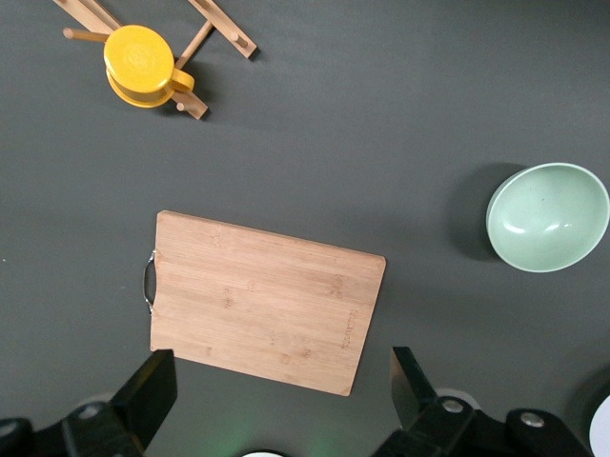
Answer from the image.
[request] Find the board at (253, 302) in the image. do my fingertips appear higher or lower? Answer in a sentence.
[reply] In the image, the fingertips appear lower than the board at (253, 302).
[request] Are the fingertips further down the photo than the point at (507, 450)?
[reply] No.
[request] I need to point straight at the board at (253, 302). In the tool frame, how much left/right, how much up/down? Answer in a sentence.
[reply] Move 7.2 cm to the left and 7.6 cm down.
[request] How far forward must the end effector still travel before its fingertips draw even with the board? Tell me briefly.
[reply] 38.1 cm forward.
